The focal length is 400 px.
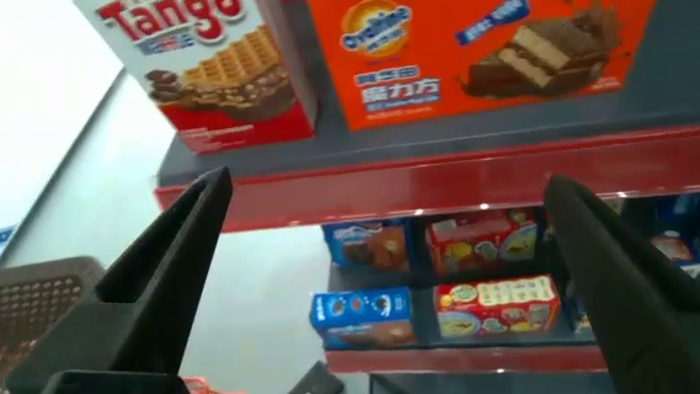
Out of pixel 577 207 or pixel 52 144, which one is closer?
pixel 577 207

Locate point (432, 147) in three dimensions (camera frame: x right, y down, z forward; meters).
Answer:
(0.049, -0.029, 0.238)

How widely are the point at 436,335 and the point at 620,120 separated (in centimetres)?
40.0

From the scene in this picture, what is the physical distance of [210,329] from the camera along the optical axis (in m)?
1.213

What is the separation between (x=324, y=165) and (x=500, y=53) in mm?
117

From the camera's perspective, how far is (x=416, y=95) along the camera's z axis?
0.237 meters

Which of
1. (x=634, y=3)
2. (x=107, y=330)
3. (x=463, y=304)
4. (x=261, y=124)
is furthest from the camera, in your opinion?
(x=463, y=304)

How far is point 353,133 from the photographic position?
257 mm

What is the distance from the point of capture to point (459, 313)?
0.496m

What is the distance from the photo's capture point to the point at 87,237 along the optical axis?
1.607 m

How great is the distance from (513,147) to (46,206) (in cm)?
211.6

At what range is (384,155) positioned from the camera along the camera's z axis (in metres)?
0.245

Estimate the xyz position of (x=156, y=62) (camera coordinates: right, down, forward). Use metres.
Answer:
(-0.105, -0.073, 0.221)

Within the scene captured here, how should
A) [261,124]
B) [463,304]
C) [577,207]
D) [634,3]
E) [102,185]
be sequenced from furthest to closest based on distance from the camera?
[102,185]
[463,304]
[261,124]
[634,3]
[577,207]

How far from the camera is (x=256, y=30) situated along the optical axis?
20.7 cm

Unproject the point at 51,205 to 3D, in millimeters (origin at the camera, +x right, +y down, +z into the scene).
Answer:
(-1323, 36, 1780)

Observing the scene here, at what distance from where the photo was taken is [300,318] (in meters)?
1.174

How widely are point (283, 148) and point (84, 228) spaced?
173.4cm

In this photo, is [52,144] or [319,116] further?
[52,144]

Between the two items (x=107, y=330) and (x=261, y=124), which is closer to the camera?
(x=107, y=330)

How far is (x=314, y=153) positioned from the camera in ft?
0.836

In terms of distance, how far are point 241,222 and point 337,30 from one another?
0.458ft

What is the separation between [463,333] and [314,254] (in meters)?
0.856
